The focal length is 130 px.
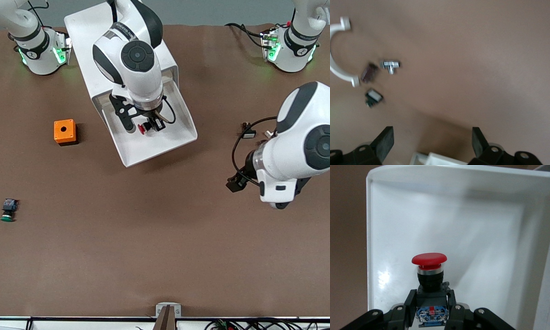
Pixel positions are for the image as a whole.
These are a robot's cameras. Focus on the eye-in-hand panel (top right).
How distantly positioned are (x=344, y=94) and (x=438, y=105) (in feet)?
1.102

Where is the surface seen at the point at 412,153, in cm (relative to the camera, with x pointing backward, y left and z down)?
(-55.4, 12.2, 29.0)

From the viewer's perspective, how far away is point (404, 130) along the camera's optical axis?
0.509 m

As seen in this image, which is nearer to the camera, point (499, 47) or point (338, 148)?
point (499, 47)

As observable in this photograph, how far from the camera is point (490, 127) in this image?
473 mm

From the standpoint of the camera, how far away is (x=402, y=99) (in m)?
0.456

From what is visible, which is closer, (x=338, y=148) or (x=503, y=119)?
(x=503, y=119)

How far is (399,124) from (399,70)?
213 millimetres

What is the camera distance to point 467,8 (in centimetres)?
33.7

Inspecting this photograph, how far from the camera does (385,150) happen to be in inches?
5.20

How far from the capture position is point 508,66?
38.5 centimetres

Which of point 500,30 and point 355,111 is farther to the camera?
point 355,111

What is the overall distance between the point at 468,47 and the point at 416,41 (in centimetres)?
14.9

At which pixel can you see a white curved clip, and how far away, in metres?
[336,70], 0.418 metres

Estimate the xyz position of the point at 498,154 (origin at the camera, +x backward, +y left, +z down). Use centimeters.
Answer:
(-9.8, -4.3, 5.2)

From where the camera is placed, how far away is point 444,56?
38.8cm

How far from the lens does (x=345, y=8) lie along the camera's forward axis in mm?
360

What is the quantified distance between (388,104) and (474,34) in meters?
0.363
